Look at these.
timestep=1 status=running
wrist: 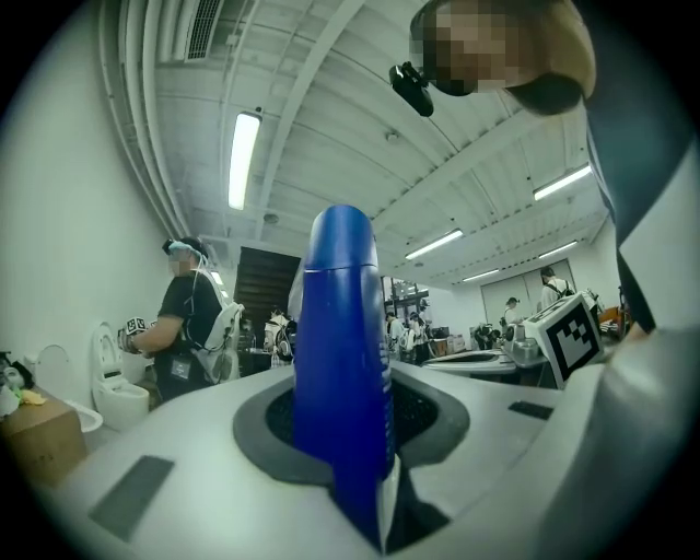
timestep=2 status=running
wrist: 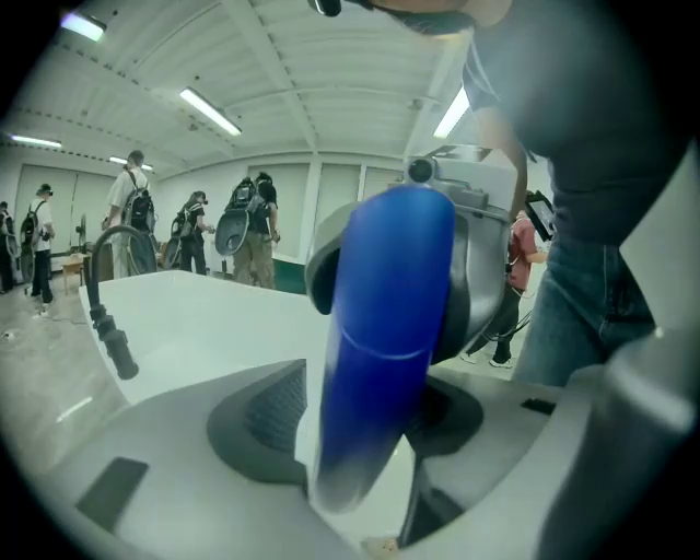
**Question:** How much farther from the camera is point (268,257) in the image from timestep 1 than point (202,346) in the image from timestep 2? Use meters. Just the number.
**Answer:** 2.66

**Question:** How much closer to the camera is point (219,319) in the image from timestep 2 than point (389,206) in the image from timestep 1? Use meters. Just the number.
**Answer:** 1.58

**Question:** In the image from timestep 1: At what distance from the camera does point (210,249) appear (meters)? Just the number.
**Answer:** 2.83

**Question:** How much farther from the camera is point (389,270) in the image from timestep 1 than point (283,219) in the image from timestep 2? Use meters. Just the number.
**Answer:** 1.23

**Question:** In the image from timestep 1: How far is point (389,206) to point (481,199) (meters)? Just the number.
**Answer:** 1.53

